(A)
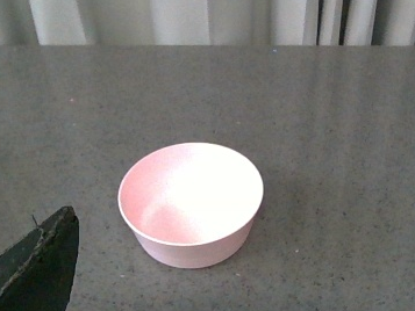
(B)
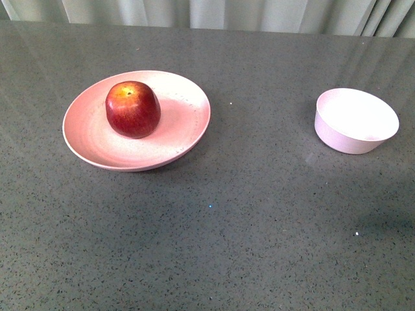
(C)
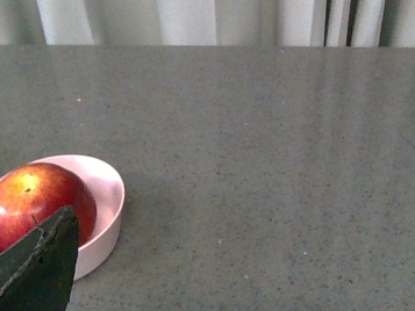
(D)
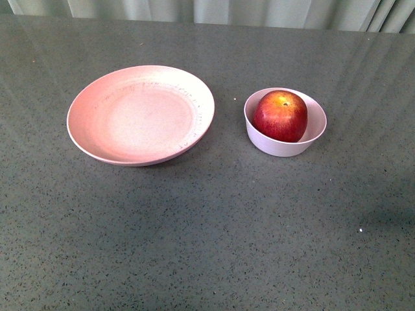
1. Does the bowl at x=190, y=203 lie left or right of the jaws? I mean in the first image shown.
Left.
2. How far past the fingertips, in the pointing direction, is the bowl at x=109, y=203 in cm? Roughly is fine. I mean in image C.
Around 23cm.
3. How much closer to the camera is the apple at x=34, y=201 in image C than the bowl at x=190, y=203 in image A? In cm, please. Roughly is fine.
10cm.
